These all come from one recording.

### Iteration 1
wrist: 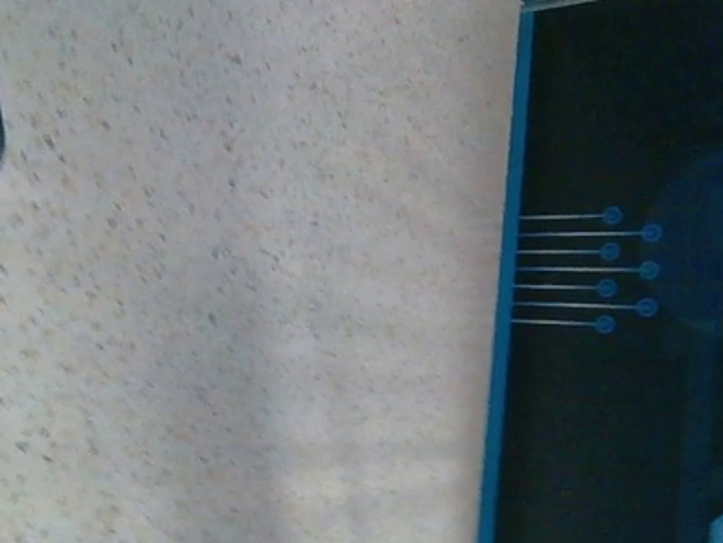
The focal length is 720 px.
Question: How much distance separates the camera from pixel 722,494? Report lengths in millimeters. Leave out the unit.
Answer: 624

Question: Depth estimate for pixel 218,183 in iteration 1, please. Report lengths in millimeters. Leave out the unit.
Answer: 356

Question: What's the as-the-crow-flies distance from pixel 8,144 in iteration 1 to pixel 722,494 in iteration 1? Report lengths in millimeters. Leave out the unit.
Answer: 631


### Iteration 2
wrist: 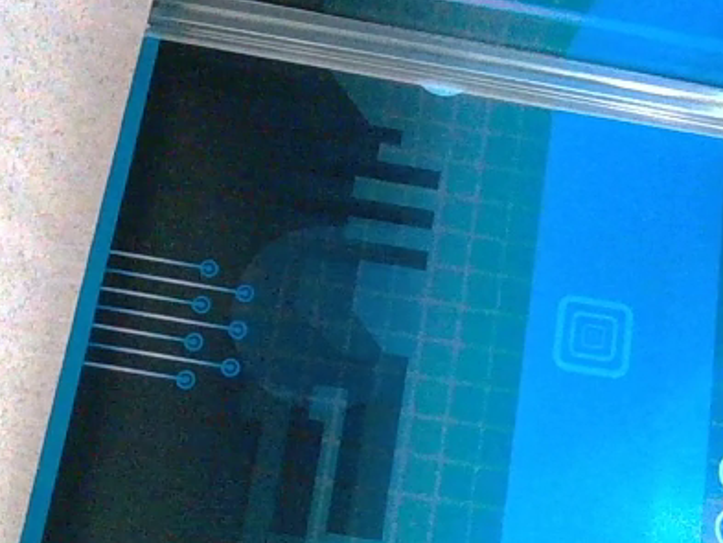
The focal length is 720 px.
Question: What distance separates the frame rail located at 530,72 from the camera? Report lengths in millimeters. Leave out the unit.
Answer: 763

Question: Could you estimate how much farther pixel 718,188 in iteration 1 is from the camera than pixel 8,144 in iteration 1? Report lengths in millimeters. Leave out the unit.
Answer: 418


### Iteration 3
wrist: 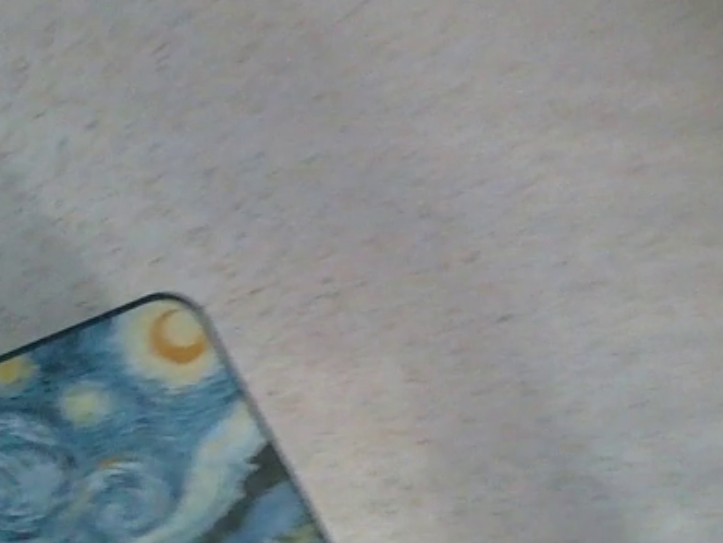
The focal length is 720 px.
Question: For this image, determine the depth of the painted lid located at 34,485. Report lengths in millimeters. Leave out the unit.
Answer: 215

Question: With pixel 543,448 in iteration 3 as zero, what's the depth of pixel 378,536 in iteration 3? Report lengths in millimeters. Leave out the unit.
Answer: -56

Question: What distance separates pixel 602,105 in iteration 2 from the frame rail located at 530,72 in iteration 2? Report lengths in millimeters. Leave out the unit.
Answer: 86


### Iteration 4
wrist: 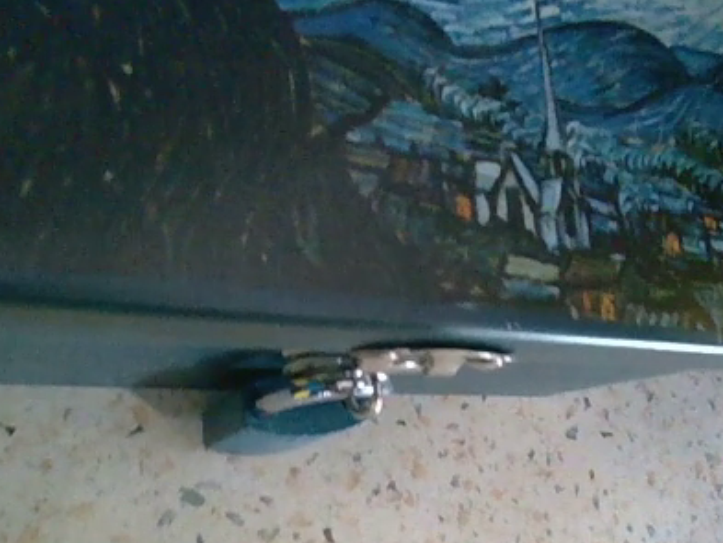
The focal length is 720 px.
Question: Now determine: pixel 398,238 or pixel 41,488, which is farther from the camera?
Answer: pixel 41,488


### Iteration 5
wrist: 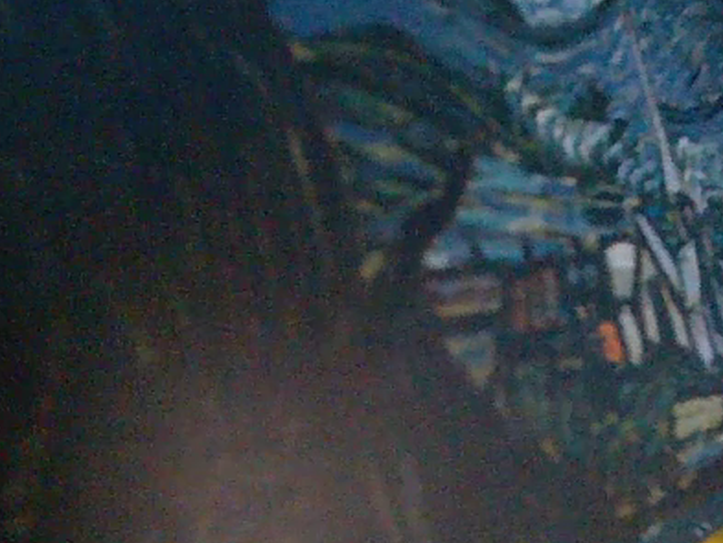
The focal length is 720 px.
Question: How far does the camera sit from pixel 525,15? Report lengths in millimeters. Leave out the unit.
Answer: 66

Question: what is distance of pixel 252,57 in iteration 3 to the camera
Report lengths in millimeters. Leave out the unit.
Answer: 406

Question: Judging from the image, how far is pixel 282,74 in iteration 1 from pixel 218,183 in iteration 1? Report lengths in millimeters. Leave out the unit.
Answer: 82

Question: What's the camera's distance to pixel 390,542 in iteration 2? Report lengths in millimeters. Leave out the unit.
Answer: 646

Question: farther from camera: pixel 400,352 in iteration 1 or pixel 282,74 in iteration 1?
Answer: pixel 400,352 in iteration 1

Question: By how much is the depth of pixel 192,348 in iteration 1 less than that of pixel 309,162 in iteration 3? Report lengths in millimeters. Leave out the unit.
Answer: 55

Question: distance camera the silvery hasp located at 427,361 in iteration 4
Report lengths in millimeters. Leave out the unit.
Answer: 88

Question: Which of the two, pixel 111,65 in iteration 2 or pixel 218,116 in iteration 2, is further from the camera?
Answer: pixel 218,116 in iteration 2

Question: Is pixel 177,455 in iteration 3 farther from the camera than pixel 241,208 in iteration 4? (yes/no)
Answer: Yes

